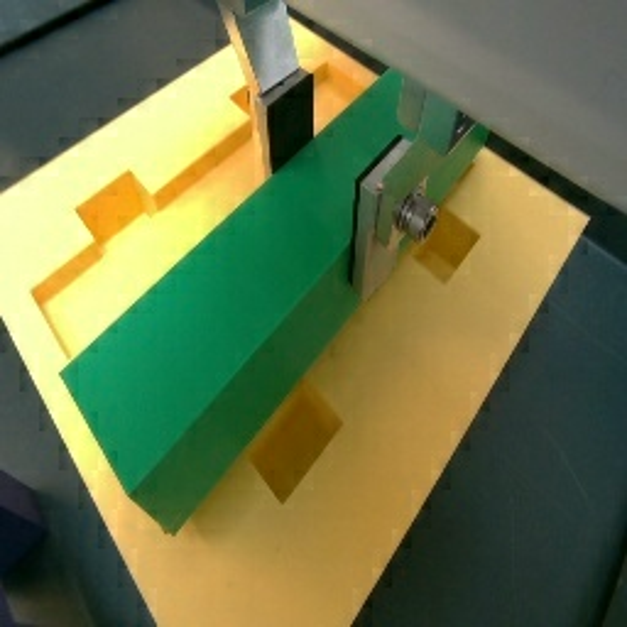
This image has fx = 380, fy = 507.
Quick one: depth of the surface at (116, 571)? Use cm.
The depth is 17.5 cm.

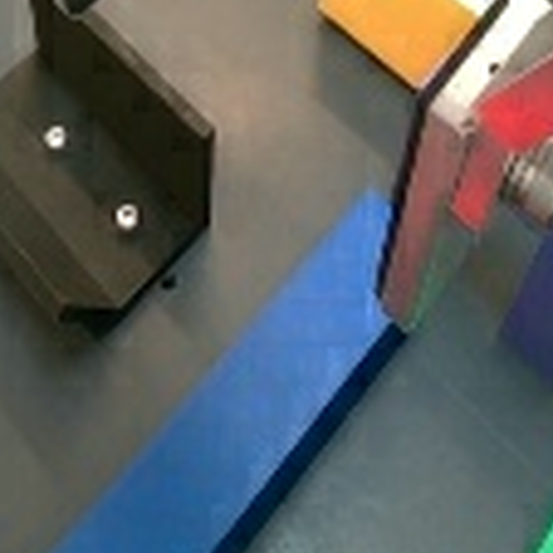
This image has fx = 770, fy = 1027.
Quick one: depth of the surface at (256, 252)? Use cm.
The depth is 35.0 cm.

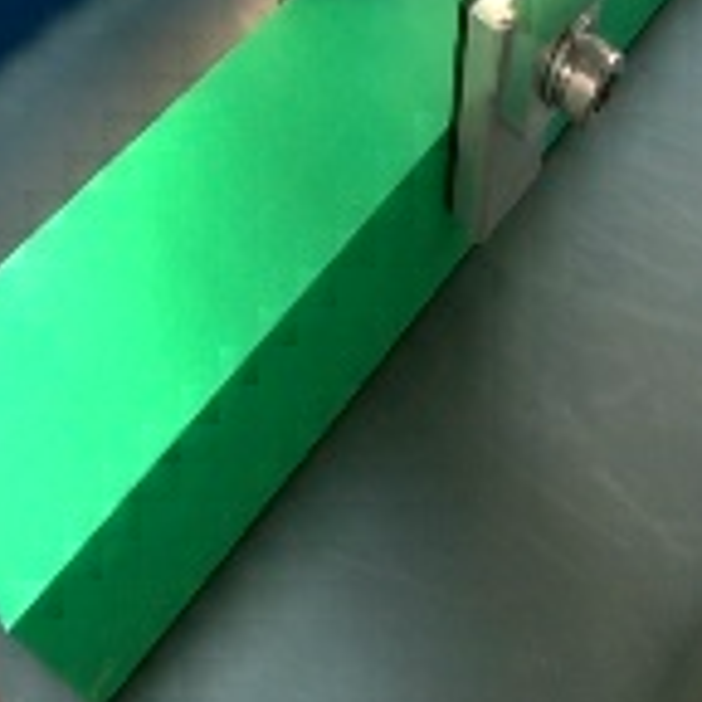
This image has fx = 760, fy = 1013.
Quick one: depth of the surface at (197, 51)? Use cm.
The depth is 18.8 cm.

